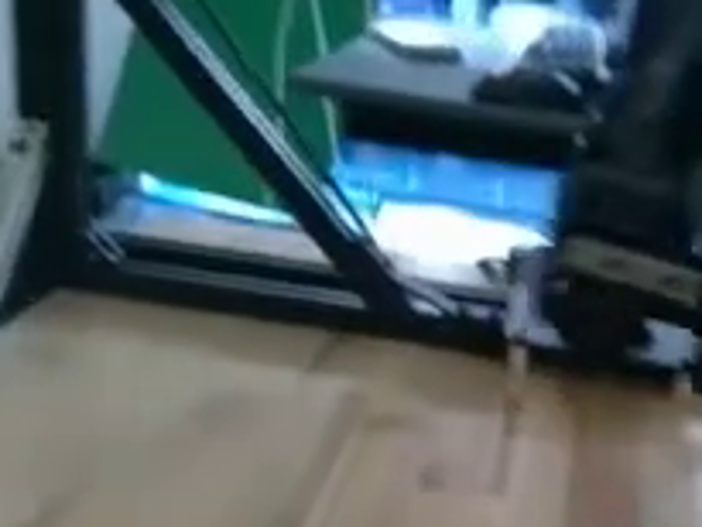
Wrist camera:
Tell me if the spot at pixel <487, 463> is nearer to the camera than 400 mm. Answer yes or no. no
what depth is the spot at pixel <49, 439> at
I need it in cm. around 58.0 cm
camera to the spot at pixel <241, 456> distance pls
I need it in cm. around 57.5 cm
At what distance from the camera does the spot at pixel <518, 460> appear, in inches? around 23.1 in
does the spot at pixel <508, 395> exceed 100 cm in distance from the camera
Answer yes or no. no
